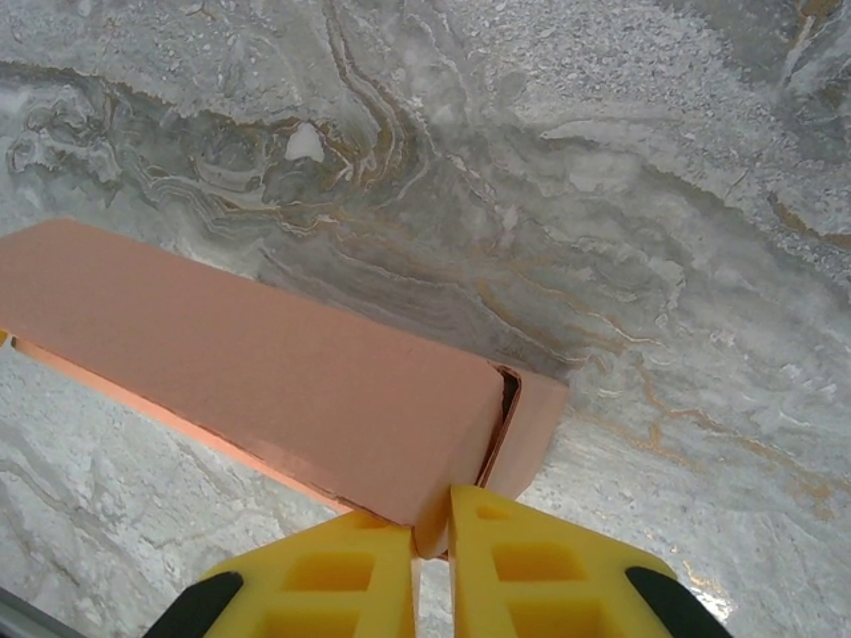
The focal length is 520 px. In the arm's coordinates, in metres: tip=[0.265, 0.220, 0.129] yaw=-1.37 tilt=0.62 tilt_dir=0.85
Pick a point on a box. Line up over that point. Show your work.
Box: at (367, 415)
Where the gripper would land: (433, 516)
Offset right in the image: about -0.010 m
Offset up in the image: about 0.018 m
Image right, in the arm's axes = (cos(yaw), sin(yaw)) = (cos(-1.37), sin(-1.37)) = (0.199, -0.980)
Image up, in the arm's axes = (-sin(yaw), cos(yaw)) = (0.980, 0.199)
Move = offset right * image right + offset up * image up = -0.010 * (0.199, -0.980) + 0.018 * (0.980, 0.199) = (0.016, 0.013) m
Goal = tip + move = (0.265, 0.220) + (0.016, 0.013) = (0.281, 0.233) m
Distance to move = sqrt(0.016^2 + 0.013^2) = 0.021 m
Lined up to begin with (within 0.02 m)? 0.021 >= 0.02, so no
